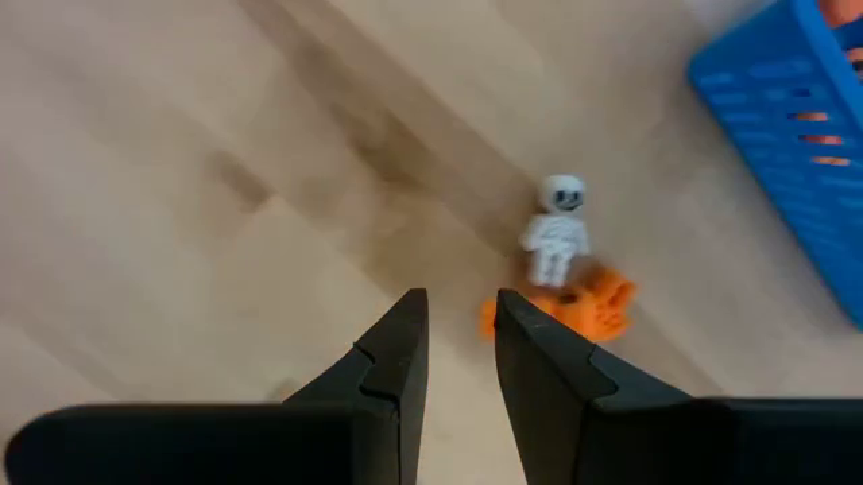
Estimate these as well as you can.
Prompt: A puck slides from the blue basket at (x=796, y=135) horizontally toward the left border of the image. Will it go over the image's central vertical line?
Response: yes

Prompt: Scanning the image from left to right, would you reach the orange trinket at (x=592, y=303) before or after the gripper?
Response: after

